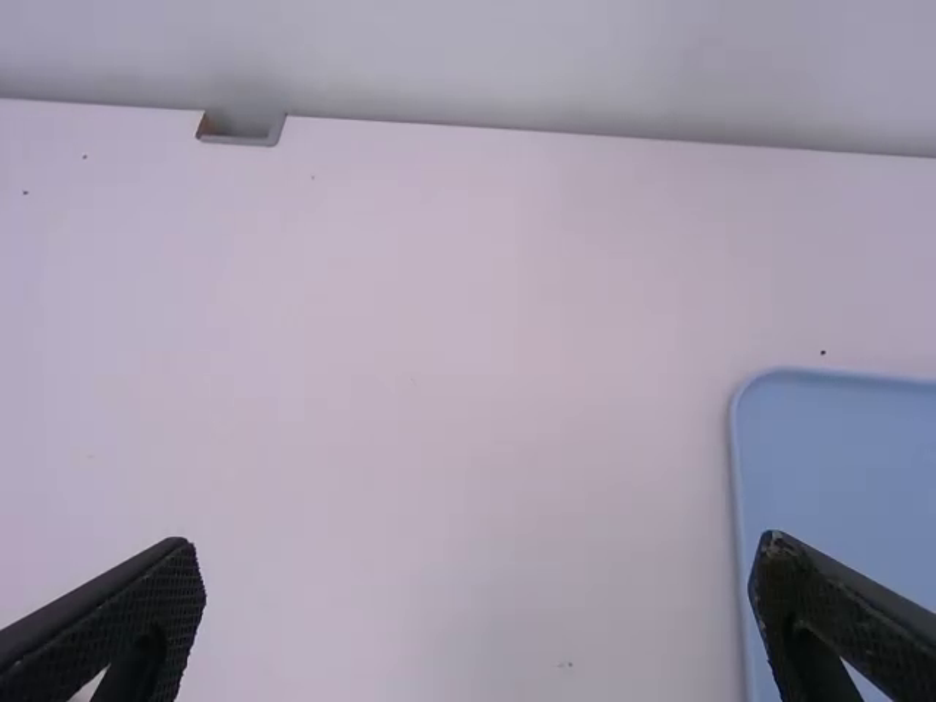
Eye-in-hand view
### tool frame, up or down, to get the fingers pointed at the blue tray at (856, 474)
Down.

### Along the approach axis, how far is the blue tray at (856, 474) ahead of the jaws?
18.7 cm.

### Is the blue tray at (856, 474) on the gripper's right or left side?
Right.

